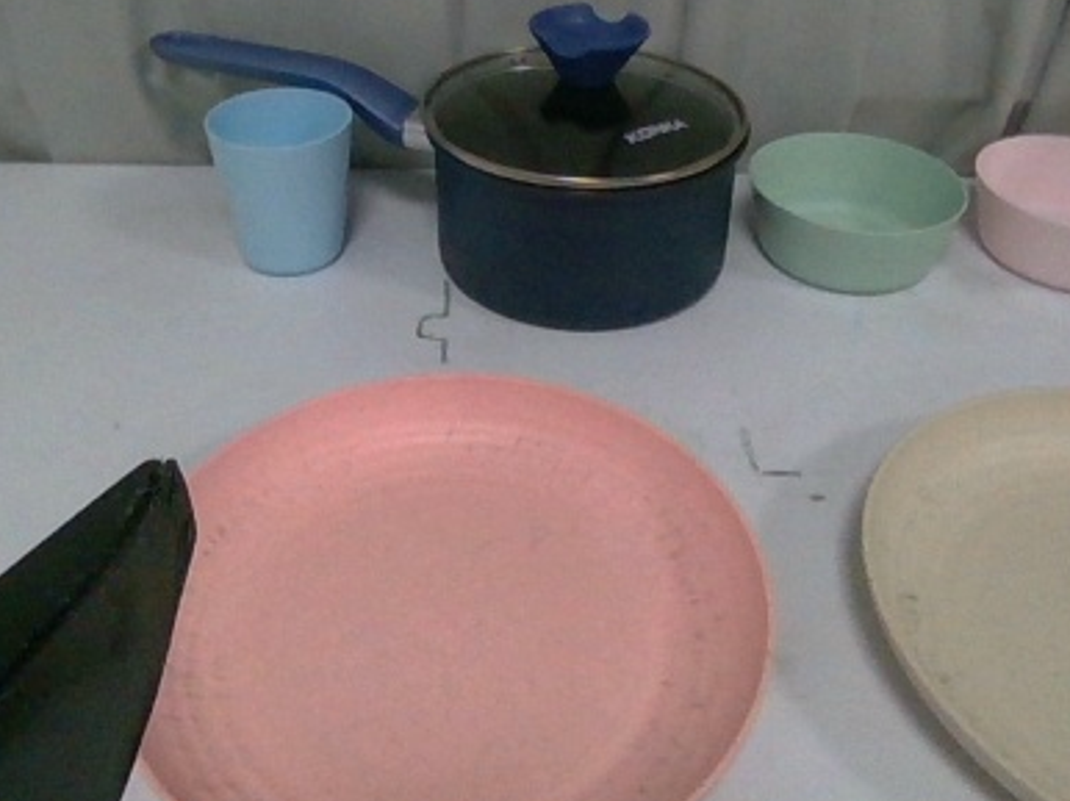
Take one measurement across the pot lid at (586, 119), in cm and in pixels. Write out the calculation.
True size ≈ 16.4 cm
Edges: (425, 115), (746, 124)
Size in the image = sqrt((746 - 425)^2 + (124 - 115)^2) = 321 px
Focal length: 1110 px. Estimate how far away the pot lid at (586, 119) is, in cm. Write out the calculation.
Distance = focal length * true size / size in the image = 1110 * 16.4 / 321 = 56.7 cm
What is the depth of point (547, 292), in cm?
55.6
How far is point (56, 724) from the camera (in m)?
0.077
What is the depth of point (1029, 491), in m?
0.457
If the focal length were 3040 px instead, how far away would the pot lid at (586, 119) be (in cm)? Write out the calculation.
Distance = focal length * true size / size in the image = 3040 * 16.4 / 321 = 155.3 cm
